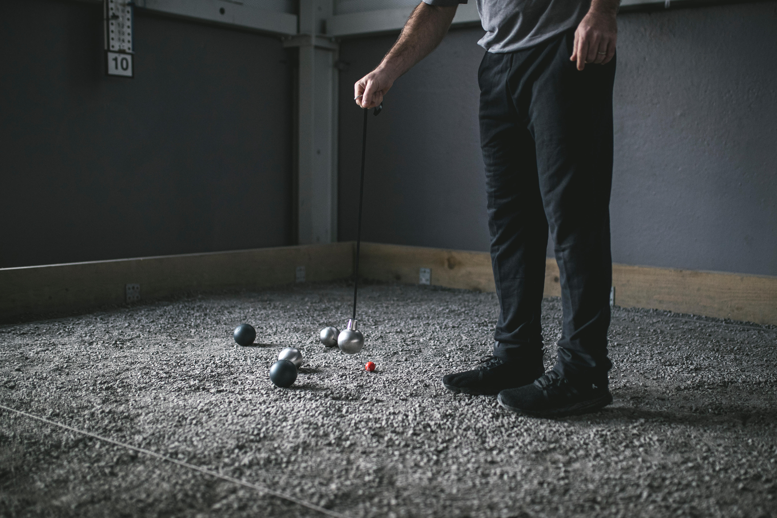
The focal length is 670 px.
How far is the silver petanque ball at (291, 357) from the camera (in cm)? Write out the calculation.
Opposite edges: (279, 353), (302, 363)
True size: about 7.4 cm
Size in pixels = sqrt((302 - 279)^2 + (363 - 353)^2) = 25 px
Distance = focal length * true size / size in pixels = 670 * 7.4 / 25 = 198.3 cm
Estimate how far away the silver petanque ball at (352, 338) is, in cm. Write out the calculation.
Opposite edges: (350, 318), (350, 354)
True size: about 11.1 cm
Size in pixels = 354 - 318 = 36 px
Distance = focal length * true size / size in pixels = 670 * 11.1 / 36 = 206.6 cm
